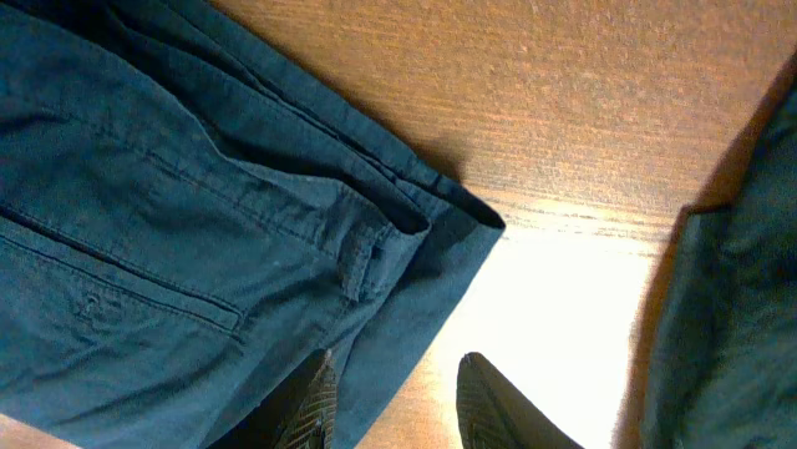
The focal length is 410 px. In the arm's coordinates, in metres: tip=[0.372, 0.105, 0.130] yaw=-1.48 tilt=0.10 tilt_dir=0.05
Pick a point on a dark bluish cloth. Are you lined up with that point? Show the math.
Dark bluish cloth: at (237, 235)
Spot straight below the gripper: (395, 209)
Offset right in the picture ≈ -0.087 m
Offset up in the picture ≈ -0.014 m
Picture right, in the arm's axes = (cos(yaw), sin(yaw)) = (cos(-1.48), sin(-1.48)) = (0.091, -0.996)
Picture up, in the arm's axes = (-sin(yaw), cos(yaw)) = (0.996, 0.091)
Move = offset right × picture right + offset up × picture up = -0.087 × (0.091, -0.996) + (-0.014) × (0.996, 0.091) = (-0.022, 0.085) m
Target = tip + move = (0.372, 0.105) + (-0.022, 0.085) = (0.350, 0.190) m
Distance to move = √((-0.022)² + 0.085²) = 0.088 m
Lined up (within 0.02 m)? 0.088 ≥ 0.02, so no
